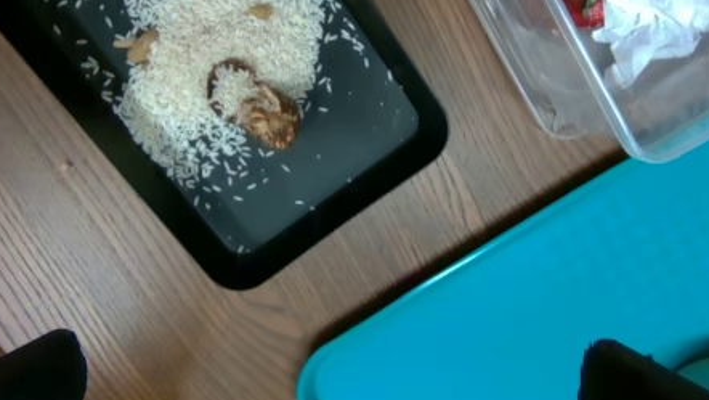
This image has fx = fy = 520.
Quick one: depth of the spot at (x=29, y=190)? 34.7 cm.
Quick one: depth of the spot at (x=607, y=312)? 42.2 cm.
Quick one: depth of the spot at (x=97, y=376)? 38.8 cm.
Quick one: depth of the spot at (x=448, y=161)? 37.7 cm.
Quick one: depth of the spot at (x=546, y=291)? 41.1 cm.
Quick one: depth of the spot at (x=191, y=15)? 32.6 cm.
